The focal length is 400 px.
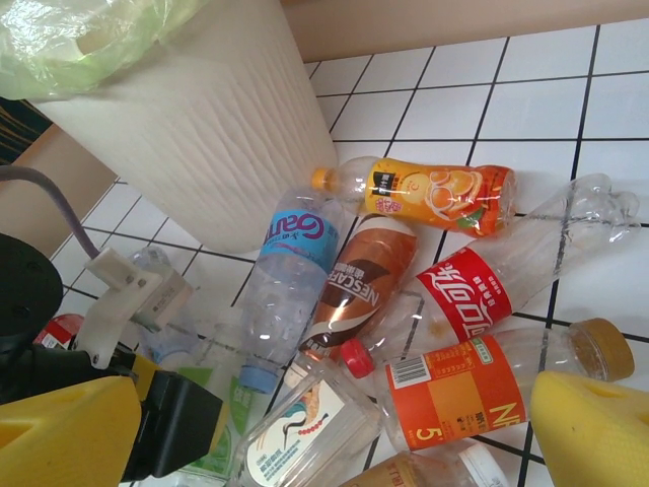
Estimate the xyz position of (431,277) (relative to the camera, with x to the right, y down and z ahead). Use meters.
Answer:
(0.079, 0.022, 0.297)

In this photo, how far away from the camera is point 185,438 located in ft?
0.830

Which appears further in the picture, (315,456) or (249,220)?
(249,220)

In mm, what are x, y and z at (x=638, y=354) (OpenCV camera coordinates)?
(215, 73, 271)

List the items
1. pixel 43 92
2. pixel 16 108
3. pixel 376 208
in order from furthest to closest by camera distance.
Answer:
1. pixel 16 108
2. pixel 376 208
3. pixel 43 92

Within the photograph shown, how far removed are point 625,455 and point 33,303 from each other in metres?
0.215

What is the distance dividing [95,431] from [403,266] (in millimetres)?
289

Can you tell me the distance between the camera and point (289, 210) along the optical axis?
383mm

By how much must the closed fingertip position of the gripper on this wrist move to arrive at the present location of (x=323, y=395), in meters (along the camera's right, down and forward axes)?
(-0.002, 0.068, 0.184)

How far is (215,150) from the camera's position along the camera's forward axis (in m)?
0.354

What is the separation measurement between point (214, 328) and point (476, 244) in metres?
0.277

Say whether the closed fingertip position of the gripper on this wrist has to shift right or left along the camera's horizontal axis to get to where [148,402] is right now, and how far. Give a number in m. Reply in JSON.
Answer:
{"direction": "left", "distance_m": 0.114}

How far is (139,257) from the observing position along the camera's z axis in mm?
474

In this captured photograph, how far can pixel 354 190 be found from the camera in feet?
1.314

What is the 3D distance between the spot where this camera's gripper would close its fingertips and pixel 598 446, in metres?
0.052

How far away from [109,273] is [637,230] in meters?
0.396

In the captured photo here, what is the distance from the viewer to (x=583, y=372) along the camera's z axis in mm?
255

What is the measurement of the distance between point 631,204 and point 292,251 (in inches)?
11.42

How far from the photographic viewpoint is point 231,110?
33.9cm

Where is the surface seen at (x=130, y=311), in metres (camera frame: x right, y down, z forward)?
(-0.122, 0.040, 0.250)

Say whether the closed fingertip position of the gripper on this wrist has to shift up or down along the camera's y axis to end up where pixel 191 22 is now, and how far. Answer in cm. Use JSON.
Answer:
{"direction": "up", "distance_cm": 19.2}

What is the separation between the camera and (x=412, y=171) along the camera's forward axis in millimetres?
366

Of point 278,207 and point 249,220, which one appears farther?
point 249,220

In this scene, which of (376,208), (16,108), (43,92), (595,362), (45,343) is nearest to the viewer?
(595,362)

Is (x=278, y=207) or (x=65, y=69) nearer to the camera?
(x=65, y=69)

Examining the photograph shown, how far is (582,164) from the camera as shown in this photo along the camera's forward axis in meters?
0.374

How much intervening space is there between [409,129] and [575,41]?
0.725ft
